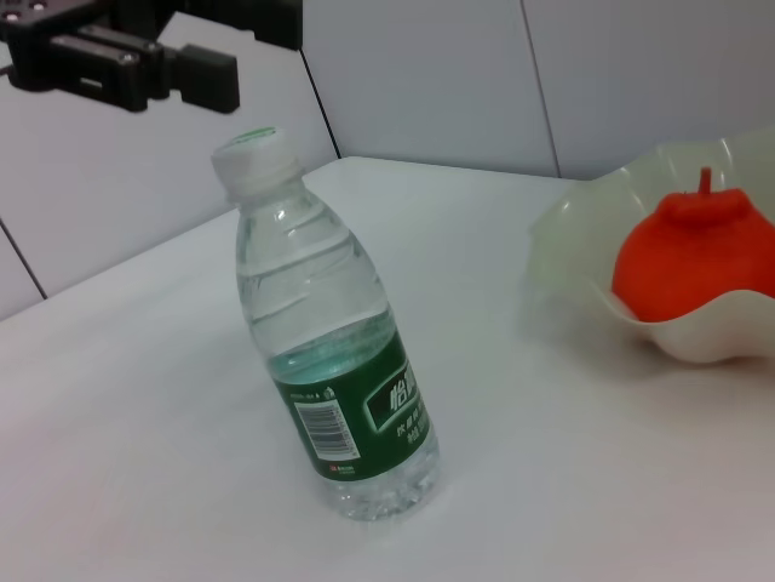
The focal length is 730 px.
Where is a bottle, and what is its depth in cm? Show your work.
Pixel: (316, 308)
Edges: (249, 133), (394, 513)
Span in the image = sqrt((394 - 249)^2 + (513 - 133)^2) = 407 px
Actual span: about 17.7 cm
Distance = focal length * actual span / span in the image = 730 * 17.7 / 407 = 31.7 cm
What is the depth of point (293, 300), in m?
0.295
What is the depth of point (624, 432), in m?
0.340
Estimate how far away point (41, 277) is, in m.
0.800
